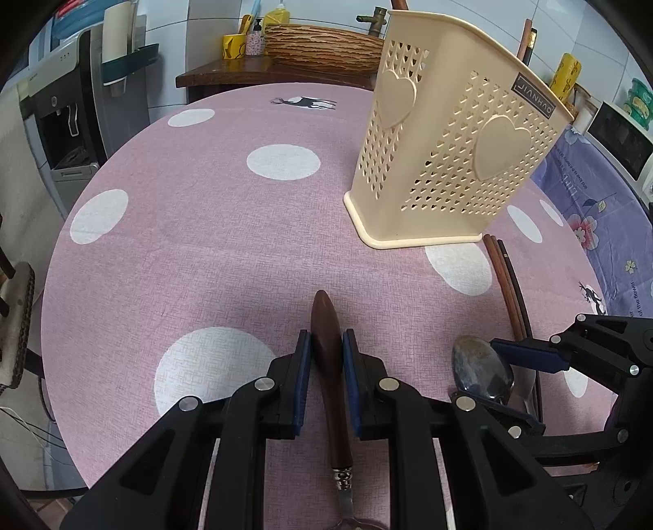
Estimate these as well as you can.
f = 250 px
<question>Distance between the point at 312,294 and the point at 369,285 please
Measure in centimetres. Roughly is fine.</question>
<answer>about 4 cm</answer>
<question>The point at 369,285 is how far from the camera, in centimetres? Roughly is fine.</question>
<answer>about 16 cm</answer>
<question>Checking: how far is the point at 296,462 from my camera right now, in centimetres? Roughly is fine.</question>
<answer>about 9 cm</answer>
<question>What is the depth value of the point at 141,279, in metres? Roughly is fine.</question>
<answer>about 0.13 m</answer>
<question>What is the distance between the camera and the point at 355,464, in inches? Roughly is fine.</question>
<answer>about 4 in</answer>
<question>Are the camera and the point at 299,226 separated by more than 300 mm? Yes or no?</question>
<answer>no</answer>
